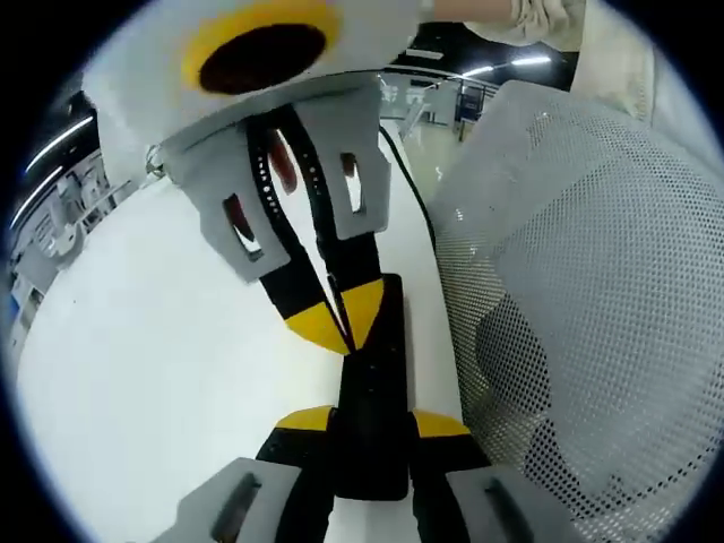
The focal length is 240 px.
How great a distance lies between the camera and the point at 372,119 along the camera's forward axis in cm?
8.3

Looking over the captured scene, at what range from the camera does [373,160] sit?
0.097m

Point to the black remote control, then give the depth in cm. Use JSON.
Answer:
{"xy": [373, 385], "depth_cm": 13.2}

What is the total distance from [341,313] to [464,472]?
0.351 feet

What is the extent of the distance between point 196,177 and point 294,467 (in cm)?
11.4

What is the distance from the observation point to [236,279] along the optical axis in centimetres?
19.9

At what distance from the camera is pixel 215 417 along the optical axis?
0.113 meters

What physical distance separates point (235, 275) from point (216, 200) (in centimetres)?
14.3

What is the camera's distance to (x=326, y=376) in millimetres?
143

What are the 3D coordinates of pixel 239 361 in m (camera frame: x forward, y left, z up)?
(0.144, 0.096, -0.048)

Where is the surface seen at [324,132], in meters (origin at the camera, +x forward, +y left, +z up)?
(0.082, 0.022, 0.066)

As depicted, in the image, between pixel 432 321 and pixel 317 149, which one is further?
pixel 432 321

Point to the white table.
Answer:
[147, 373]

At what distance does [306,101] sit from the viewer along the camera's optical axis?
2.67 inches

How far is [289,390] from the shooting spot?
134 millimetres

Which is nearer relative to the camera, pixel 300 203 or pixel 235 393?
pixel 235 393

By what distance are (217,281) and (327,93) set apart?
19.9cm

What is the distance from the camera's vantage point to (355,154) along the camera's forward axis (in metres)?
0.093

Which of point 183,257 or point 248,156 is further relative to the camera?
point 183,257
